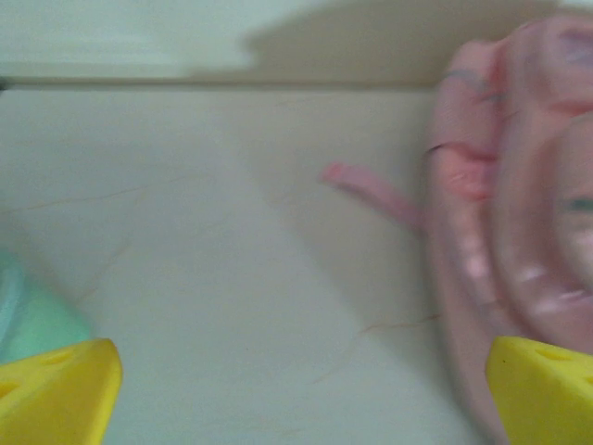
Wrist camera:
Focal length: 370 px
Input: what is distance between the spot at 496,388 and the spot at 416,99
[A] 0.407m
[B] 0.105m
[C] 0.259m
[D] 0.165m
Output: [A] 0.407m
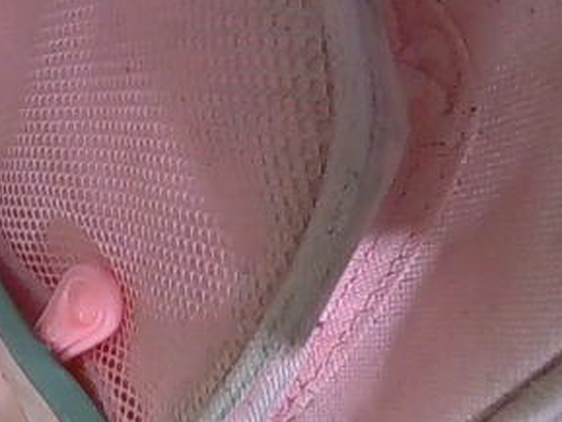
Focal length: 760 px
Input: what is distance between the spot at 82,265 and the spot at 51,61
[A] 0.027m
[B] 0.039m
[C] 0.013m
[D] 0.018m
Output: [B] 0.039m
